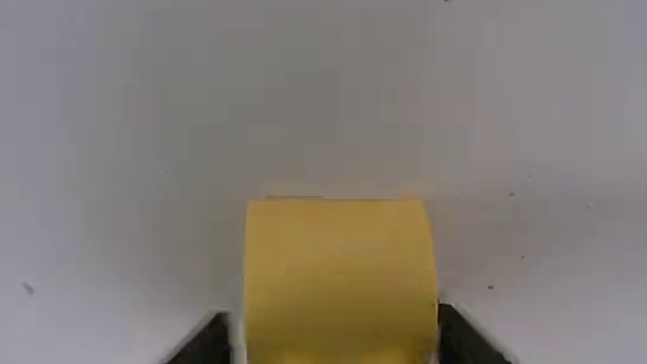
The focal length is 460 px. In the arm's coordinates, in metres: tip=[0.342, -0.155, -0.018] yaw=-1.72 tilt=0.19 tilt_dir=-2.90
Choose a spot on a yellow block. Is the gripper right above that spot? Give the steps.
Yellow block: pixel (341, 268)
Going straight down, the gripper lands at: (334, 333)
Offset right in the picture ~ 0.001 m
Offset up in the picture ~ 0.025 m
Picture right, in the arm's axes = (cos(yaw), sin(yaw)) = (cos(-1.72), sin(-1.72)) = (-0.149, -0.989)
Picture up, in the arm's axes = (-sin(yaw), cos(yaw)) = (0.989, -0.149)
Move = offset right * picture right + offset up * picture up = 0.001 * (-0.149, -0.989) + 0.025 * (0.989, -0.149) = (0.025, -0.005) m
New position = tip + move = (0.342, -0.155) + (0.025, -0.005) = (0.367, -0.160) m
Distance to move = sqrt(0.025**2 + (-0.005)**2) = 0.025 m
Lined up (within 0.02 m)? 0.025 >= 0.02, so no
